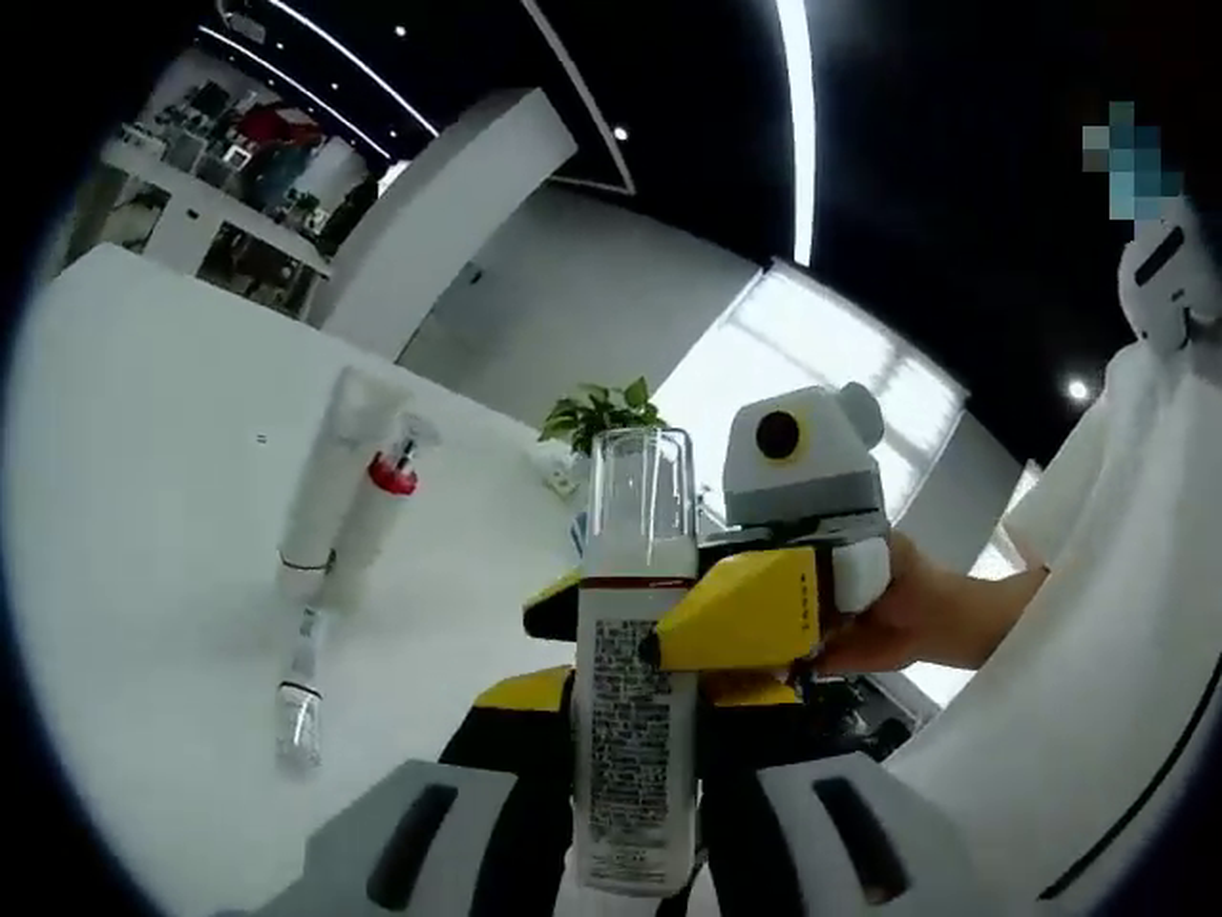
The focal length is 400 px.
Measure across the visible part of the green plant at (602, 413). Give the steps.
Real size: about 36.4 cm
Opposite edges: (539, 438), (649, 395)
Apparent size = sqrt((649 - 539)^2 + (438 - 395)^2) = 118 px
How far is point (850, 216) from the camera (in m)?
1.773
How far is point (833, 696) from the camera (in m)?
1.334
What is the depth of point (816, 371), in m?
2.364
